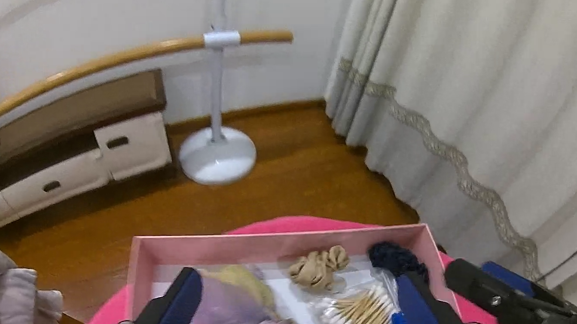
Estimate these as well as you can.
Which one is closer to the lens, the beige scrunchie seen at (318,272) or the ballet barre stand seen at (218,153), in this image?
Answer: It's the beige scrunchie.
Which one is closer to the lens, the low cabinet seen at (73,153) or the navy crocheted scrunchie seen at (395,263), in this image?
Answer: It's the navy crocheted scrunchie.
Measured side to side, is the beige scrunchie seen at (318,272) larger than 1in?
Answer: yes
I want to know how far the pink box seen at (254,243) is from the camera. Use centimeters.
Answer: Roughly 30.1cm from the viewpoint.
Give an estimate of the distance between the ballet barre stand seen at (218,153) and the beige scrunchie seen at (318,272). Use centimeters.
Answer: I get 115.8cm.
